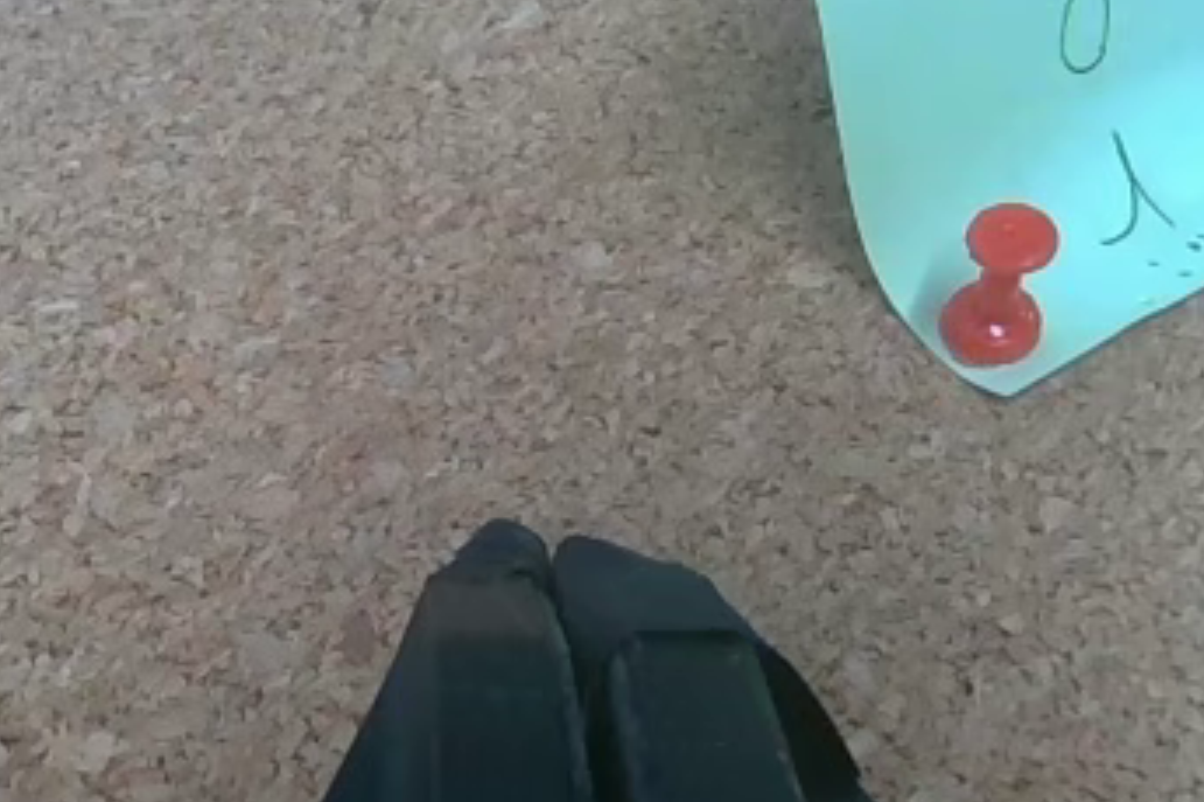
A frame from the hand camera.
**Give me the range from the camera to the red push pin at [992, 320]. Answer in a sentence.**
From where the picture was taken, the red push pin at [992, 320] is about 11.5 cm away.

